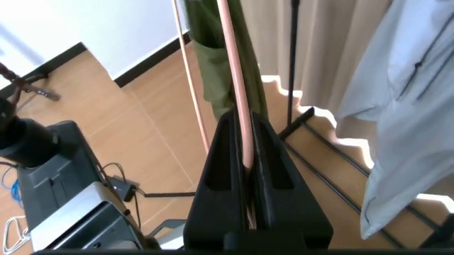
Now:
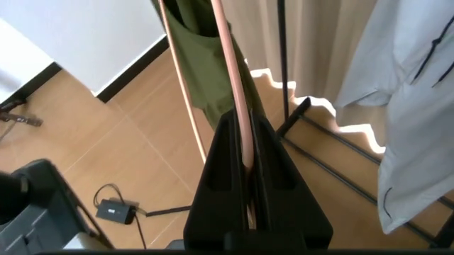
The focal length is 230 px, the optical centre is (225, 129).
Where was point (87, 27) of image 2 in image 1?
[115, 15]
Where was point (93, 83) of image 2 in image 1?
[112, 67]
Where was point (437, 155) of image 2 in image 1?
[410, 165]
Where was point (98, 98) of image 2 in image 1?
[115, 82]
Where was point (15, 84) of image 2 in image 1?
[40, 59]
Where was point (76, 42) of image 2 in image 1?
[104, 27]
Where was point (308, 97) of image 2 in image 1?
[312, 107]
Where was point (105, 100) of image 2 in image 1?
[121, 85]
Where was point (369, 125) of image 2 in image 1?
[366, 140]
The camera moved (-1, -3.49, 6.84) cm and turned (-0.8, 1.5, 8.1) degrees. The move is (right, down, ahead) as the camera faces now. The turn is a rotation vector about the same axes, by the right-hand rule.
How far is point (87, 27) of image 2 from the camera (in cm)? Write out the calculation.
In image 1: (115, 15)
Lens distortion: small
Without the rotation = (115, 15) rotated by (0.8, -1.5, -8.1) degrees = (91, 27)
Disparity in x = 91 - 87 = 4 px, too small to triangulate
Depth by eye ≈ 146.6 cm
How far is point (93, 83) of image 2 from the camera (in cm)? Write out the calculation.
In image 1: (112, 67)
Lens distortion: small
Without the rotation = (112, 67) rotated by (0.8, -1.5, -8.1) degrees = (96, 80)
Disparity in x = 96 - 93 = 3 px, too small to triangulate
Depth by eye ≈ 167.4 cm
